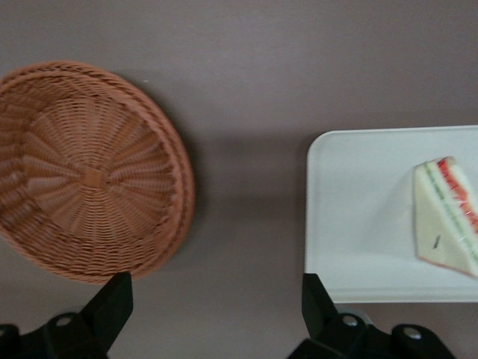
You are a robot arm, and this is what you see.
depth from camera for the tray seen at 358,218
Tell me briefly.

That's 41 cm.

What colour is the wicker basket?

Orange-brown

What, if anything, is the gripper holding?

The gripper isn't holding anything.

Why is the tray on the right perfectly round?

It isn't round; it has straight sides and rounded corners.

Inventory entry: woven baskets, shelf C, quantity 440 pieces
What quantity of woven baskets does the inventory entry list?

440 pieces

Quick one: is the tray seen at 358,218 leftward of the tool tip? Answer yes or no.

no

